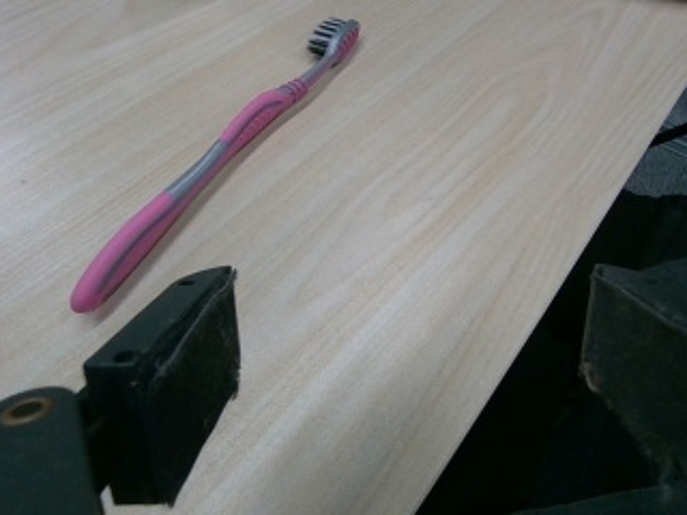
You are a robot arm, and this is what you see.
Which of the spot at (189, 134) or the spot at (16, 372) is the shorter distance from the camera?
The spot at (16, 372)
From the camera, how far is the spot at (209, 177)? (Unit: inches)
Approx. 7.1 inches
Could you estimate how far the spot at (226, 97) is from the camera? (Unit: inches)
Approx. 8.5 inches
